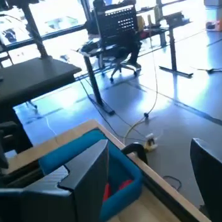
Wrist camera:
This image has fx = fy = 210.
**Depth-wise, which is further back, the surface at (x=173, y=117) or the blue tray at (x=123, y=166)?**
the surface at (x=173, y=117)

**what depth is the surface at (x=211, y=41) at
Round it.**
4.1 m

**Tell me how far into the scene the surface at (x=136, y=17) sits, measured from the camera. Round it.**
2.2 m

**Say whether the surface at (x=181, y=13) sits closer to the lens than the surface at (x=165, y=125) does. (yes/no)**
no

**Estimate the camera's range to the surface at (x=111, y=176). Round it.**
0.5 m

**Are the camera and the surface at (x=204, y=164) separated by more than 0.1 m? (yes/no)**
no

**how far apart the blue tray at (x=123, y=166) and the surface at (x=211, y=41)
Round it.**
4.5 m

